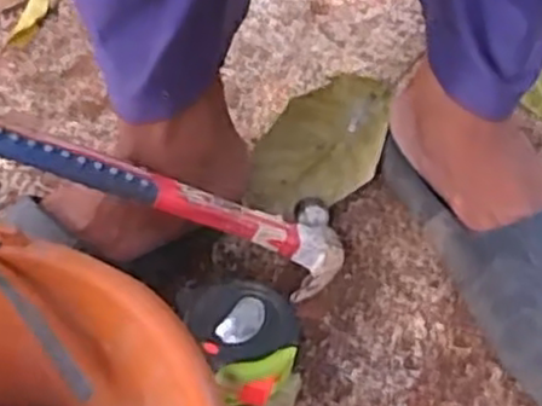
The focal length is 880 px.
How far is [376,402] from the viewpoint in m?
0.557

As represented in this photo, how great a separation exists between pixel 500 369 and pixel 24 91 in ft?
1.440

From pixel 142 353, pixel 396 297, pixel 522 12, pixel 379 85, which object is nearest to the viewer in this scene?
pixel 142 353

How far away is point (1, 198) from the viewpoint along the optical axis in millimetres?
667

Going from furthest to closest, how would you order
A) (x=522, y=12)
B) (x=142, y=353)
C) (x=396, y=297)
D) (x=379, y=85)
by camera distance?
1. (x=379, y=85)
2. (x=396, y=297)
3. (x=522, y=12)
4. (x=142, y=353)

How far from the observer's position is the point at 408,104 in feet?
2.095

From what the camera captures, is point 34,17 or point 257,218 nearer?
point 257,218

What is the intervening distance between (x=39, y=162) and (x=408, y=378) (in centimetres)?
27.0

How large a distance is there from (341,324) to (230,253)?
97 mm

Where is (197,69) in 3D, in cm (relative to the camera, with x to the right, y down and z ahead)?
(-4.7, -8.5, 56.1)

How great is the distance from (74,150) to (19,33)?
0.976ft

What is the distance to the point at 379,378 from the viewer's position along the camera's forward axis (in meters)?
0.569

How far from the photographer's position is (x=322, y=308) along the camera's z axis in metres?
0.603

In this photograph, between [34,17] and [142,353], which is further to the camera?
[34,17]

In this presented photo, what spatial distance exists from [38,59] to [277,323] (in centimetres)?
35.6

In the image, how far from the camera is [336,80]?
2.344 feet

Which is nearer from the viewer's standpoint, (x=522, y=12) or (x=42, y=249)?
(x=42, y=249)

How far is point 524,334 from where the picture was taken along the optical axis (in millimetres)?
539

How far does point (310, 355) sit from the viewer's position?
0.580m

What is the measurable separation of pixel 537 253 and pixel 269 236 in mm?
168

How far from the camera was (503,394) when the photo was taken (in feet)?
1.828

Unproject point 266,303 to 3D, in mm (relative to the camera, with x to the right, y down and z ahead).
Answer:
(-3, 64, 554)

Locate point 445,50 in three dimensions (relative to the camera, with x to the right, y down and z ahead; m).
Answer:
(0.114, -0.100, 0.583)
